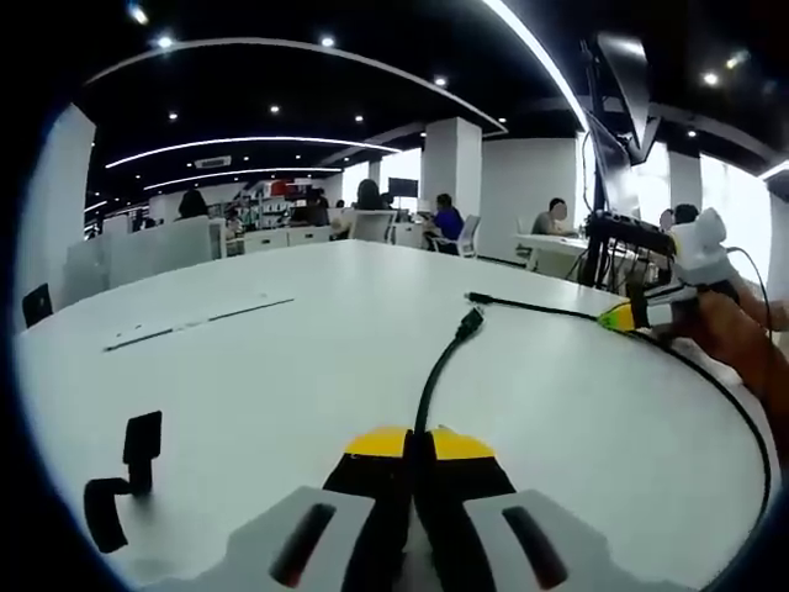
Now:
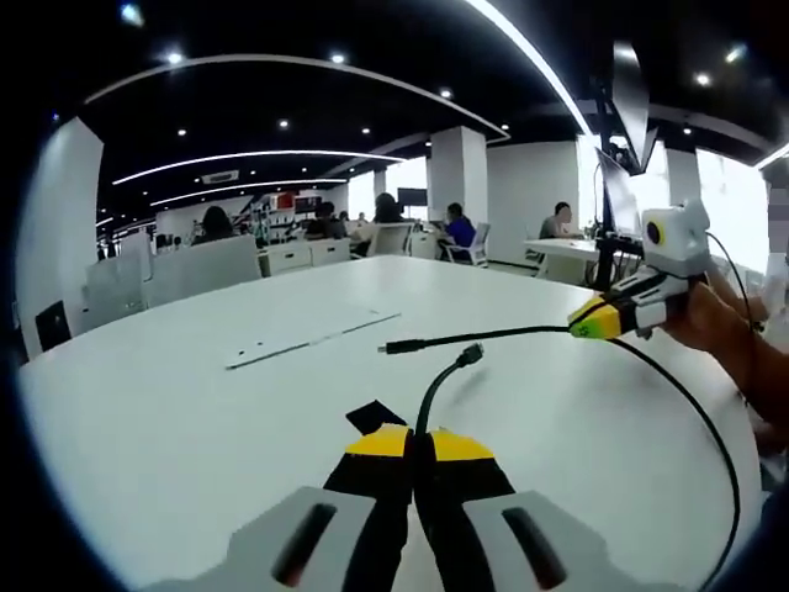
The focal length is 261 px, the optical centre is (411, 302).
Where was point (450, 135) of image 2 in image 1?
[445, 126]
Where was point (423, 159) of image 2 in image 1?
[418, 151]
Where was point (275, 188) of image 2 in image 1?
[269, 175]
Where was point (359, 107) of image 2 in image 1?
[353, 95]
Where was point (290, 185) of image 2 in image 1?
[284, 173]
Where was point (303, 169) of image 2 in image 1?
[297, 157]
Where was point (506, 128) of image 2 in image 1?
[503, 122]
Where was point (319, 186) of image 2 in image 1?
[314, 175]
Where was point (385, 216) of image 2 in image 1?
[367, 203]
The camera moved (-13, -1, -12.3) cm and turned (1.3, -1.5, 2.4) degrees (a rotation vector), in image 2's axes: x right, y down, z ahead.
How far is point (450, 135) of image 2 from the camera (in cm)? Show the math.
In image 1: (445, 126)
Lens distortion: too large to triangulate
Depth ≈ 384.8 cm
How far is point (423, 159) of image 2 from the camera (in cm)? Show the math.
In image 1: (418, 151)
Lens distortion: too large to triangulate
Depth ≈ 557.4 cm
